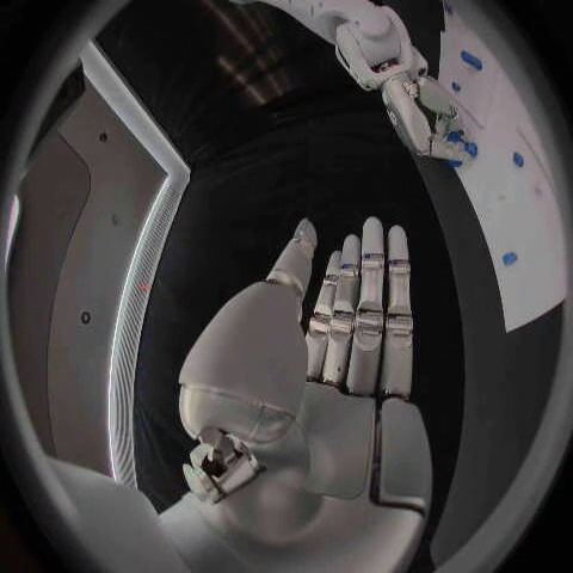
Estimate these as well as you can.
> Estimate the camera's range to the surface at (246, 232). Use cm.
88.4 centimeters
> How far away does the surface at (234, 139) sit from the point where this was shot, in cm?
124.8 centimeters
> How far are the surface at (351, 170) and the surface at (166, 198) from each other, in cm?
155.4 centimeters
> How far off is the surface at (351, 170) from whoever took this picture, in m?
0.800 meters
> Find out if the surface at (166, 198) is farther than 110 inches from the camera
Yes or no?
No
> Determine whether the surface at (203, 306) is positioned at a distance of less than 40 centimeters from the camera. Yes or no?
No
